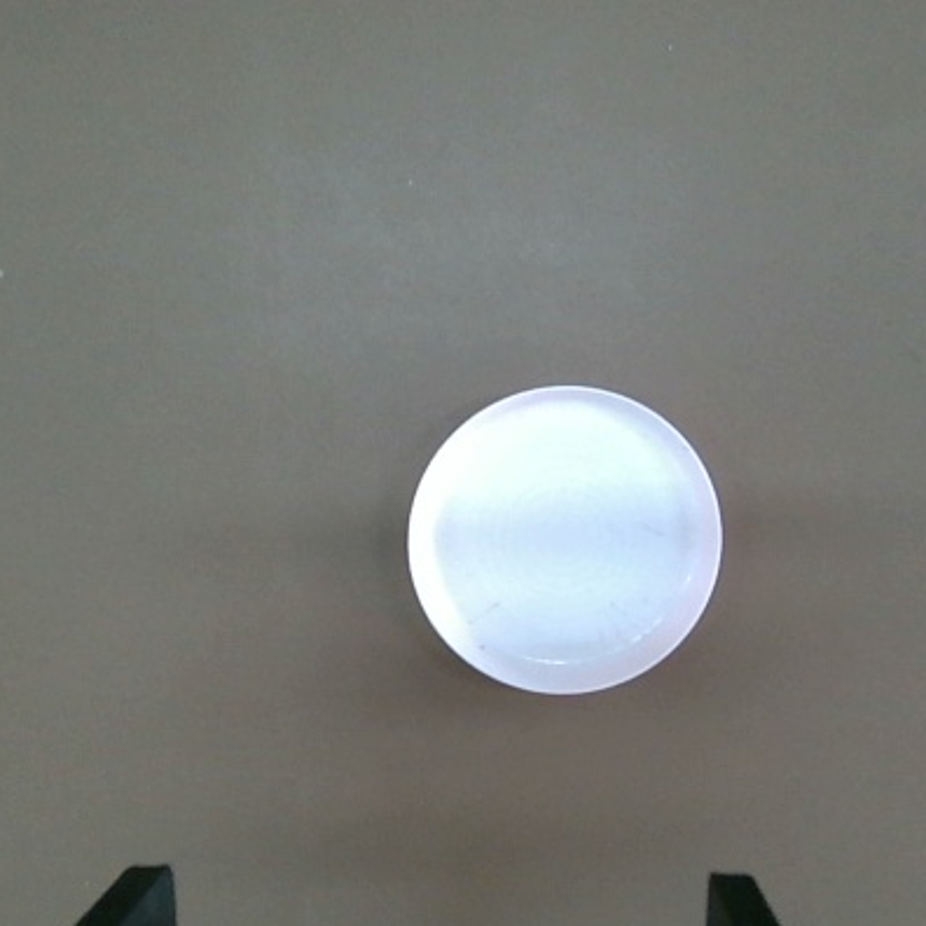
Query: How wide does the empty pale pink plate near (564, 538) measure?
Result: 0.18 m
Query: What depth would a depth sensor at the camera report for the empty pale pink plate near (564, 538)?
Result: 0.55 m
